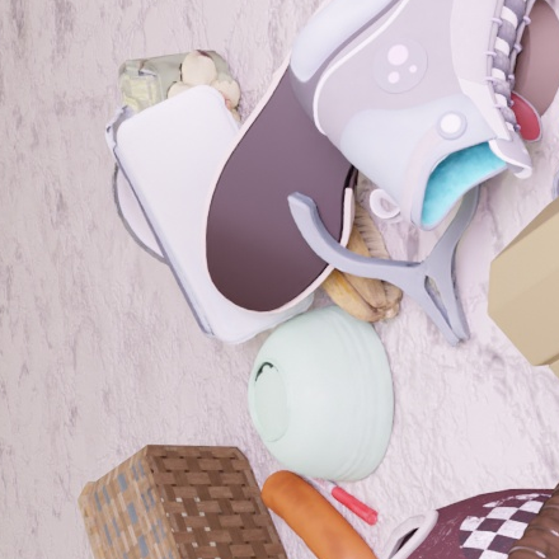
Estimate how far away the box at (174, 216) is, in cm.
96.8
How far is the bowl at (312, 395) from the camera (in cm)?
96.3
